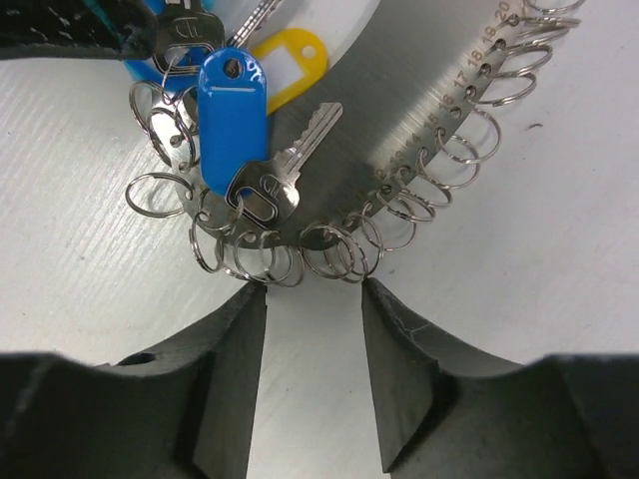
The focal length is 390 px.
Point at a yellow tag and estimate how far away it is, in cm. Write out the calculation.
Pixel: (294, 57)
Edges: (269, 38), (304, 91)
Size in the image = sqrt((304 - 269)**2 + (91 - 38)**2) = 64 px
Real size ~ 2.2 cm
Depth = focal length * real size / size in the image = 390 * 2.2 / 64 = 13.4 cm
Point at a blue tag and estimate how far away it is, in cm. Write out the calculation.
Pixel: (232, 100)
Edges: (231, 48), (234, 176)
Size in the image = sqrt((234 - 231)**2 + (176 - 48)**2) = 128 px
Real size ~ 4.0 cm
Depth = focal length * real size / size in the image = 390 * 4.0 / 128 = 12.2 cm
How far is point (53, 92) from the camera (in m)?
0.134
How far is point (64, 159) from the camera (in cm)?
13.8
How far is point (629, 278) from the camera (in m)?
0.160
